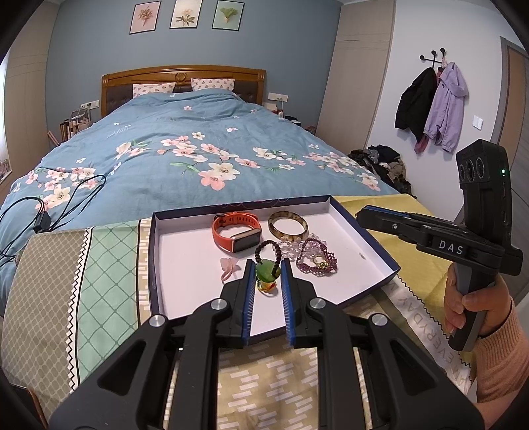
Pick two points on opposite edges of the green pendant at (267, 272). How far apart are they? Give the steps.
Real size ≈ 1.5 cm
Endpoints: (267, 259), (267, 282)
Apparent size = 282 − 259 = 23 px
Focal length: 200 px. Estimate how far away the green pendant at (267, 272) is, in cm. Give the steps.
Depth = focal length × real size ÷ apparent size = 200 × 1.5 ÷ 23 = 13.0 cm
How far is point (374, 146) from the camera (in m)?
1.757
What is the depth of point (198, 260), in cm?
23.3
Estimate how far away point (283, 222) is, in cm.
31.9
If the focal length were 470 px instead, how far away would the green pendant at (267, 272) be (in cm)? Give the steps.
Depth = focal length × real size ÷ apparent size = 470 × 1.5 ÷ 23 = 30.7 cm
